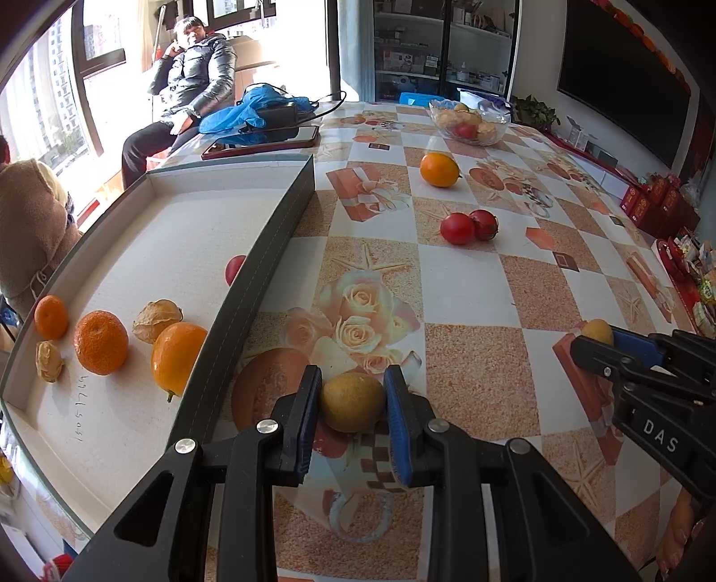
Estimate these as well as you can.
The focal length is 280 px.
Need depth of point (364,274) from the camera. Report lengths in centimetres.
17 centimetres.
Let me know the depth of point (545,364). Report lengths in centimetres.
13 centimetres.
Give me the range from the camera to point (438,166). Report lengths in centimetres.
22 centimetres.
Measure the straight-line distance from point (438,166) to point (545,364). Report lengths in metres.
0.18 metres.
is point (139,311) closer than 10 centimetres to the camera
No.
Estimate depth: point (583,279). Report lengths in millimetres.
169 millimetres.
